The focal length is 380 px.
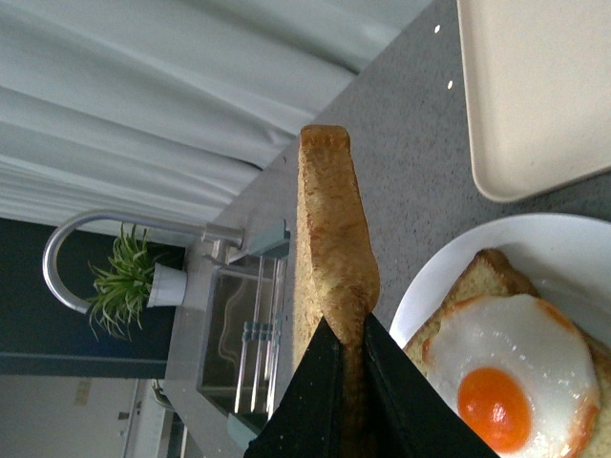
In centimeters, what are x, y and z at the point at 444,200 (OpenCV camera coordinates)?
(11.4, -2.7, 31.2)

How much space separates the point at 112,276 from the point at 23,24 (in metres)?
0.976

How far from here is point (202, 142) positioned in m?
0.682

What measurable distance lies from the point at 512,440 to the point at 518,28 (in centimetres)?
26.5

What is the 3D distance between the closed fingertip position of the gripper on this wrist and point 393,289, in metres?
0.264

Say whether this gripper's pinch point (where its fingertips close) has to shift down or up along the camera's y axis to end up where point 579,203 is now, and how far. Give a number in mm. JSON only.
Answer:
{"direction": "up", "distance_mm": 39}

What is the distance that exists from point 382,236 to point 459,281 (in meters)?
0.154

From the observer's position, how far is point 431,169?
33.3 cm

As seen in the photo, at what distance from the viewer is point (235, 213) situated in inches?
38.24

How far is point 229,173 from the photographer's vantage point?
2.687ft

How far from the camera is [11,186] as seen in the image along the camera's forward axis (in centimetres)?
100.8

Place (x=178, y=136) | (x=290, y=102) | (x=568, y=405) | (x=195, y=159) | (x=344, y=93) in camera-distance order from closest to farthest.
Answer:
1. (x=568, y=405)
2. (x=344, y=93)
3. (x=290, y=102)
4. (x=178, y=136)
5. (x=195, y=159)

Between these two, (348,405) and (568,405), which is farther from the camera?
(568,405)

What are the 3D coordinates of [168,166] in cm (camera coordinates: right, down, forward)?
(-28.6, -13.9, 79.0)

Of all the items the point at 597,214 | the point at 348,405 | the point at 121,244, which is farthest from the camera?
the point at 121,244

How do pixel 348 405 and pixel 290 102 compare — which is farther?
pixel 290 102

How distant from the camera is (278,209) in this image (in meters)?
0.674

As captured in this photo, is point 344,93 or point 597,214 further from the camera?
point 344,93

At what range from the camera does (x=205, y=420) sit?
2.876 ft

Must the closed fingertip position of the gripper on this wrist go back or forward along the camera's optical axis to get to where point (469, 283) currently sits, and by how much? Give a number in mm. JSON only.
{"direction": "forward", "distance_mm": 125}

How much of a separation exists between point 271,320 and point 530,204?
47.4 cm

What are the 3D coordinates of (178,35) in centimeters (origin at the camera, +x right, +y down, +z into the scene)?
(-15.4, -23.7, 45.3)

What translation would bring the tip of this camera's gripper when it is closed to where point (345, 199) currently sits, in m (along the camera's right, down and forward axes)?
(0.004, -0.033, 0.017)

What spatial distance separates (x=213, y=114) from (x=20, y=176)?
64.2 centimetres

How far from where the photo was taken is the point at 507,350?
18.8 centimetres

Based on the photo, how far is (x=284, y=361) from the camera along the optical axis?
553mm

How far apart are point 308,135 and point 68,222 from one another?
2.236 feet
